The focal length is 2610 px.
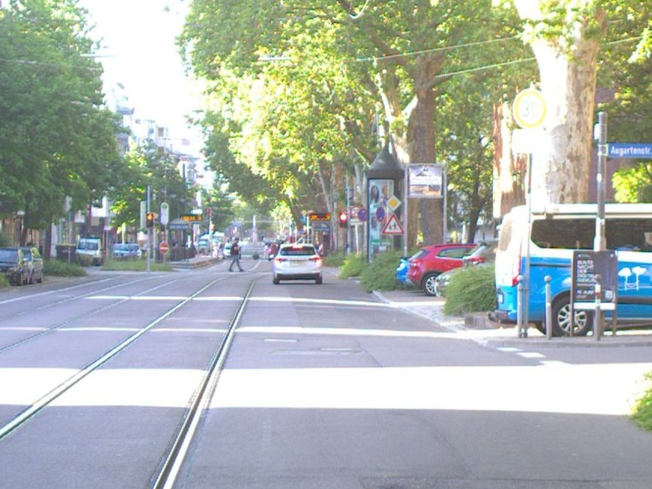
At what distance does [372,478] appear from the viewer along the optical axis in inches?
648

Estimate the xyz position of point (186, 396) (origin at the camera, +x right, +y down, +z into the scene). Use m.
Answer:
(-1.32, 1.43, 24.71)

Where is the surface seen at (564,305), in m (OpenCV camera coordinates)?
(3.66, 0.93, 40.08)

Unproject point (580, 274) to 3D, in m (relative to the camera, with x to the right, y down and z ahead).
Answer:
(3.90, 0.46, 40.10)

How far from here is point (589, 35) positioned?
51.5m

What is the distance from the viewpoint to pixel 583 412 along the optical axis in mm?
22410

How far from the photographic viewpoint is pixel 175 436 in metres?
19.8

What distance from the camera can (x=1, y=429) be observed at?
67.1 ft

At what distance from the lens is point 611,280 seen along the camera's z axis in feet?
127

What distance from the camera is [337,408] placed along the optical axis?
22920 millimetres

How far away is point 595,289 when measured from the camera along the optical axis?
38.8 metres

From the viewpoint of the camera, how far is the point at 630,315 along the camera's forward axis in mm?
40188
